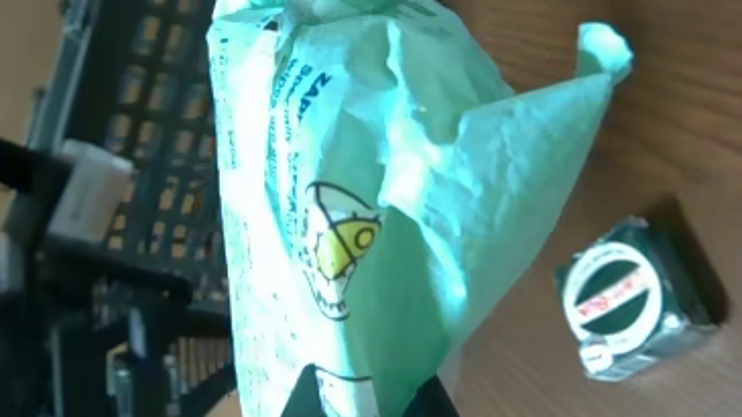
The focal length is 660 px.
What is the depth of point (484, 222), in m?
0.09
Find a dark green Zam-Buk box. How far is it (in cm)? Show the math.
Location: (645, 300)
Endpoints: (572, 326), (704, 260)
Size in pixels = sqrt((704 - 572)^2 + (326 - 260)^2) = 148 px
Physical size ≈ 7.3 cm
Depth = focal length * physical size / size in pixels = 660 * 7.3 / 148 = 32.6 cm
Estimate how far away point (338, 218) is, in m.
0.09
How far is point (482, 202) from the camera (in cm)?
9.4
